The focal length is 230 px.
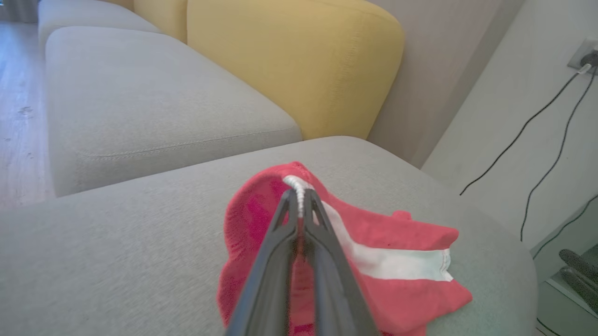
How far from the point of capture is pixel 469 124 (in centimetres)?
88.6

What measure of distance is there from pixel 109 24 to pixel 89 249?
1.43 meters

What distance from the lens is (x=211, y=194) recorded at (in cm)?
30.1

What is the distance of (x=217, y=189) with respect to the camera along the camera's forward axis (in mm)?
314

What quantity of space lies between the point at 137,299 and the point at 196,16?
4.532 feet

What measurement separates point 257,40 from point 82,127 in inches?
24.78

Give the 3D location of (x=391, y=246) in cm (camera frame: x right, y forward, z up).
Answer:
(10.3, 25.2, -7.6)

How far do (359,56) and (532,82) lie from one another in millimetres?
642

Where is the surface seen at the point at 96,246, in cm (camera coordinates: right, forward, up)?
(-19.4, 21.1, -6.5)

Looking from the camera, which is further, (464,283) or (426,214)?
(426,214)

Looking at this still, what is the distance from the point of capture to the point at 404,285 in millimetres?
230

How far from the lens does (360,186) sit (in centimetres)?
40.5

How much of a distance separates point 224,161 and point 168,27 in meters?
1.46

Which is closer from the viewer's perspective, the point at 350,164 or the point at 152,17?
the point at 350,164

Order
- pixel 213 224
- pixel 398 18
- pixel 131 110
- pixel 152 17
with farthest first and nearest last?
pixel 152 17 → pixel 398 18 → pixel 131 110 → pixel 213 224

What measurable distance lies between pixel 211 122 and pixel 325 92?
0.34m

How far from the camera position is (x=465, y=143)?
0.91 meters

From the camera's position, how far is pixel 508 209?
2.758 ft

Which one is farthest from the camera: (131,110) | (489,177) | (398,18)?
(489,177)

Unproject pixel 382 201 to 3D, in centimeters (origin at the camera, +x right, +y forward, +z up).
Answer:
(14.0, 38.3, -4.0)

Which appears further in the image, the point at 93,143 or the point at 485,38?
the point at 485,38

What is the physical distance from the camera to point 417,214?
0.38 metres

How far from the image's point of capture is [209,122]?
1.715 ft
